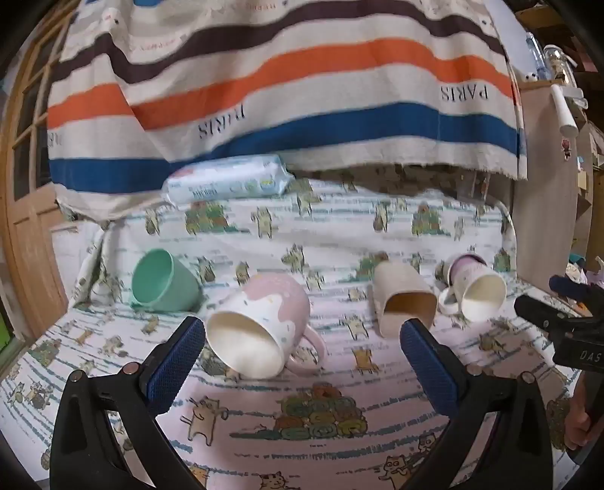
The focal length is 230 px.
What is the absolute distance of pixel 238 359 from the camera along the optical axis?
0.695 feet

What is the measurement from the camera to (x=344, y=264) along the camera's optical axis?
16.15 inches

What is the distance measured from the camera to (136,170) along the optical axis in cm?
32.0

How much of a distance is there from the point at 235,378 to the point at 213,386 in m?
0.024

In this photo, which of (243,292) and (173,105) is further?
(173,105)

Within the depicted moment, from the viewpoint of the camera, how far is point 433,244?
0.412m

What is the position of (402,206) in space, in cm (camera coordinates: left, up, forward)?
(-18.1, 8.1, 38.2)

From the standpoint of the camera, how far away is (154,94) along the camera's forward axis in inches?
11.14

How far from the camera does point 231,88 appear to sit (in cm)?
35.8

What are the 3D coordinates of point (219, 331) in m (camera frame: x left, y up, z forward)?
(0.079, -0.077, 0.205)

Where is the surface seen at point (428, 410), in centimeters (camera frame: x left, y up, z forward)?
(-11.5, -14.3, 14.9)

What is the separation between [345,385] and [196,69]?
525mm

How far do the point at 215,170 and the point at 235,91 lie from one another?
0.185 metres

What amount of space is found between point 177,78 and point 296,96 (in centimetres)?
22.5

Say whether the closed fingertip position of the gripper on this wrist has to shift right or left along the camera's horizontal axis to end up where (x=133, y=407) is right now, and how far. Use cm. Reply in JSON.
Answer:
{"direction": "left", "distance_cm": 5.0}

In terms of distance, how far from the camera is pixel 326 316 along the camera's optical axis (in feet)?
1.027

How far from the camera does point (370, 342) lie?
0.255 meters

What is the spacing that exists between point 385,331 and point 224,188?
30.8 centimetres

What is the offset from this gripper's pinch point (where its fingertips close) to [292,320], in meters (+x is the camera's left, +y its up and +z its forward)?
(0.007, -0.028, 0.074)

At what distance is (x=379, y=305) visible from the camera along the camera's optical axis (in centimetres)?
27.2

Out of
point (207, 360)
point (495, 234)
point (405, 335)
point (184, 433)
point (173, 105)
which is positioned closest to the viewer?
point (405, 335)

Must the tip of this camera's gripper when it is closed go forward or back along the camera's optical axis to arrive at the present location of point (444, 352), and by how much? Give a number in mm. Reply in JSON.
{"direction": "back", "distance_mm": 61}

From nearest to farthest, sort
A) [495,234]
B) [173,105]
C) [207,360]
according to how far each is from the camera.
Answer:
1. [207,360]
2. [173,105]
3. [495,234]

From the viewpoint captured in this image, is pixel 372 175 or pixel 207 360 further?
pixel 372 175

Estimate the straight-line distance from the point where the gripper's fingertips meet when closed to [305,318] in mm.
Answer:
106

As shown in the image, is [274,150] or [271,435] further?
[274,150]

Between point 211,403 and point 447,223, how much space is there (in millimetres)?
489
